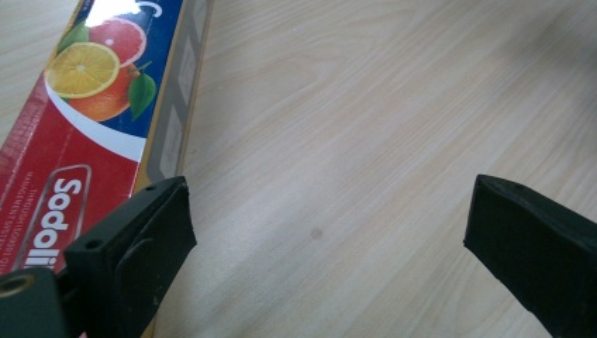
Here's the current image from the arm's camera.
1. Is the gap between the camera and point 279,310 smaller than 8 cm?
Nope.
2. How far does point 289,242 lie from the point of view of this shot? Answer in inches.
Maybe 6.3 in.
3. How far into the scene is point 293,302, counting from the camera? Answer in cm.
14.7 cm, roughly.
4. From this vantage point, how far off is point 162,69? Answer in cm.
The camera is 13.7 cm from point 162,69.
